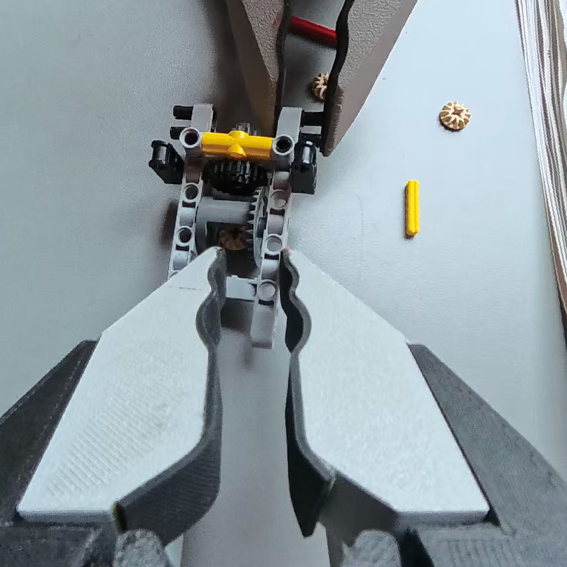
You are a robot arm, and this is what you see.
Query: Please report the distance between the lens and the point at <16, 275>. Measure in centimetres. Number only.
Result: 16.3
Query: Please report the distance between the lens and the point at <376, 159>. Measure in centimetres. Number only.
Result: 19.7
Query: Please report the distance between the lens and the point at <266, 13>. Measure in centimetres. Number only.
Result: 15.0
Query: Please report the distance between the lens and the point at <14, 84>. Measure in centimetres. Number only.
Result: 18.7
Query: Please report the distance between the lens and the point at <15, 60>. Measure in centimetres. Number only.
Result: 19.1
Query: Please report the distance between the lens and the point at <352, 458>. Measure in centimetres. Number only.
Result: 7.1
